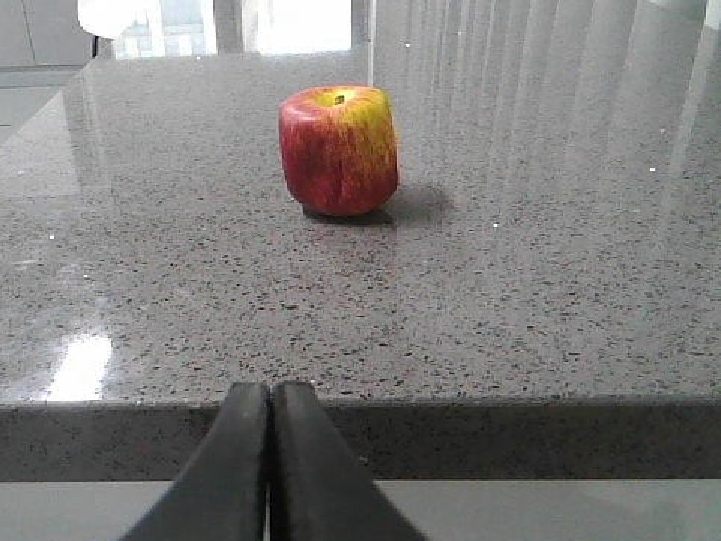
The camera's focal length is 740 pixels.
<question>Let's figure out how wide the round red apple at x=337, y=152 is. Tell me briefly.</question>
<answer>Somewhere near 6.2 cm.</answer>
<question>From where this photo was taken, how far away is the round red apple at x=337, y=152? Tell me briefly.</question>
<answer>I'd estimate 38.6 cm.</answer>
